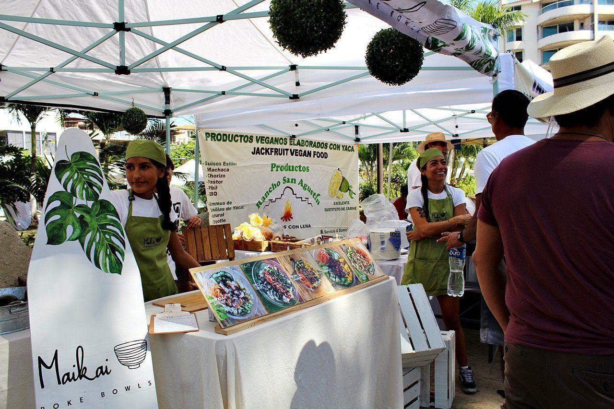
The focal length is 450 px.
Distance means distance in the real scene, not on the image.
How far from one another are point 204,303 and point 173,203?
1736 millimetres

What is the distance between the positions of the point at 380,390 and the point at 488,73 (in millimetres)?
2692

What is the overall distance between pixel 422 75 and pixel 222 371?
13.2 ft

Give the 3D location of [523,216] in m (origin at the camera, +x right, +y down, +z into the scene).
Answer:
(0.67, 0.04, 1.40)

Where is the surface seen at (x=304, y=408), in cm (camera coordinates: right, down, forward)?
(-1, 93, 208)

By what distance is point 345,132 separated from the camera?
8.70 metres

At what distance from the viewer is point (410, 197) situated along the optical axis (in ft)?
12.0

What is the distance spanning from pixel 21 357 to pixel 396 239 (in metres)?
3.07

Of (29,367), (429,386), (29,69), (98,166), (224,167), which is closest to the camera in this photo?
(29,367)

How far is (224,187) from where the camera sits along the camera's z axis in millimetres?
6805

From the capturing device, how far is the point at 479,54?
11.2 ft

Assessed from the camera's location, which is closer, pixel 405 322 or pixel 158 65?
pixel 405 322

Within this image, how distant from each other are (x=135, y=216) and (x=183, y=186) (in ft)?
46.6

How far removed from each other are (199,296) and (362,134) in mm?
6864

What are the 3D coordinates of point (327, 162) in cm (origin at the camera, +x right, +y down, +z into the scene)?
(39, -80, 860)

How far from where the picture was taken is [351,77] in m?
5.19

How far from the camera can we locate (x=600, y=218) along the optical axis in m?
1.26

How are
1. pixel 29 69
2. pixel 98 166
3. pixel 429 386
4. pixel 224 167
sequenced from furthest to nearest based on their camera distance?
pixel 224 167
pixel 29 69
pixel 429 386
pixel 98 166

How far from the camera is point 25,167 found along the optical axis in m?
10.4

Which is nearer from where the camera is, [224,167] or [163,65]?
[163,65]

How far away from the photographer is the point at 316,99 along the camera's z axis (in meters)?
5.75

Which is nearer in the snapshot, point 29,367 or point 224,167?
point 29,367

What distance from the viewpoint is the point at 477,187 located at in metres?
2.74
